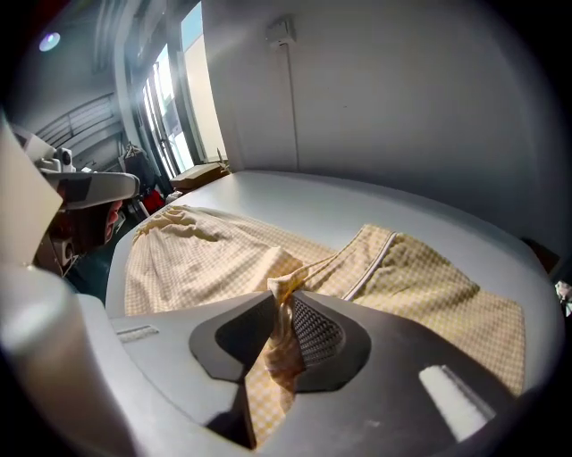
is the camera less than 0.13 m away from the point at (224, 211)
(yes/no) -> No.
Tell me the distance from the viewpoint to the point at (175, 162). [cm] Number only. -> 155.4
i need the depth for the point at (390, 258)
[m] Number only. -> 0.119
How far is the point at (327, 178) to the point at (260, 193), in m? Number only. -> 0.208
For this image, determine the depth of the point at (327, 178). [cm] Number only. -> 39.0
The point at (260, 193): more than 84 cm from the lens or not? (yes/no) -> No.
